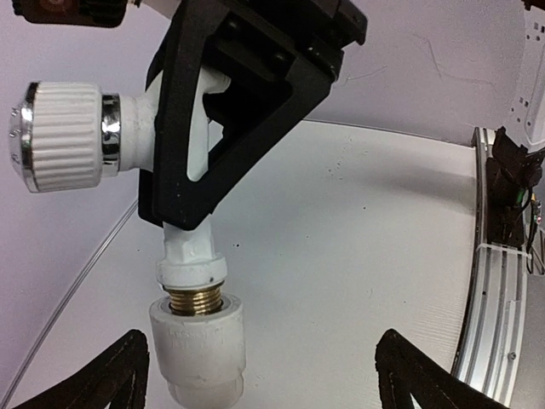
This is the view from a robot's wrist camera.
The gripper tips — how far from the knob?
Answer:
9.7 centimeters.
The gripper tips — how far from the short white fitting at (201, 353)?
Answer:
2.3 centimeters.
